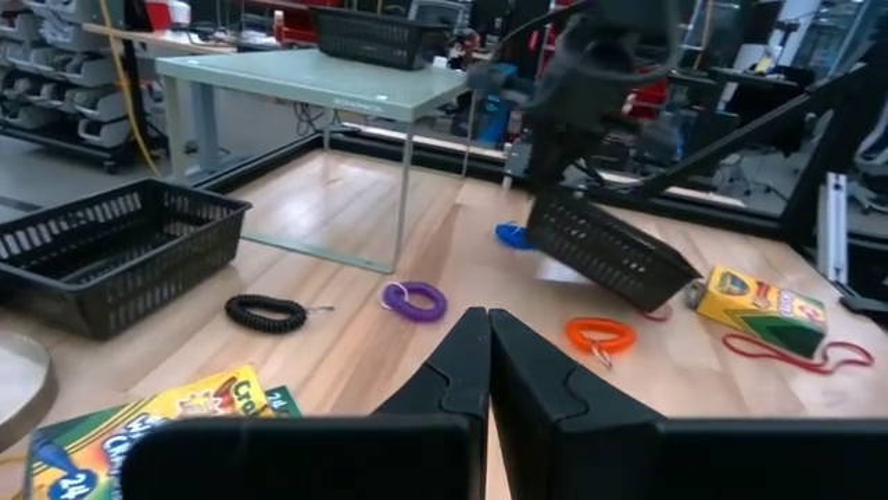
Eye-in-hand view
Operator: Is the purple coil at (396, 299) under 3 centimeters across?
(1) No (2) Yes
Robot: (1) No
Operator: which direction does the black coil at (242, 303) have to move sideways to be centered in the pic?
(1) left (2) right
Robot: (2) right
Operator: Tell me whether the purple coil at (396, 299) is left or right of the black coil at (242, 303) in the image.
(1) right (2) left
Robot: (1) right
